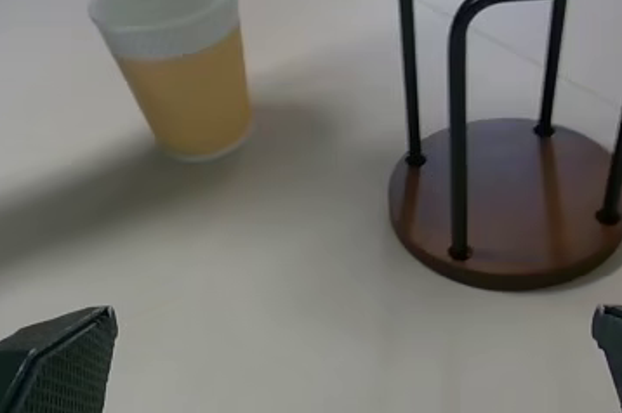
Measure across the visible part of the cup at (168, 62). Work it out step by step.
Physical size ≈ 6.0 cm
Opposite edges: (121, 67), (242, 55)
Size in pixels = √((242 - 121)² + (67 - 55)²) = 122 px
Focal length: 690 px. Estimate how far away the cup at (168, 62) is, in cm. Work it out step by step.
Depth = focal length · physical size / size in pixels = 690 · 6.0 / 122 = 33.9 cm
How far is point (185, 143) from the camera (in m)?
0.367
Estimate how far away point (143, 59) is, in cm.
33.0
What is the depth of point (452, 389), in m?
0.244
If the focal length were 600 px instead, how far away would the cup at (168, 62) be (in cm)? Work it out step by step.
Depth = focal length · physical size / size in pixels = 600 · 6.0 / 122 = 29.5 cm
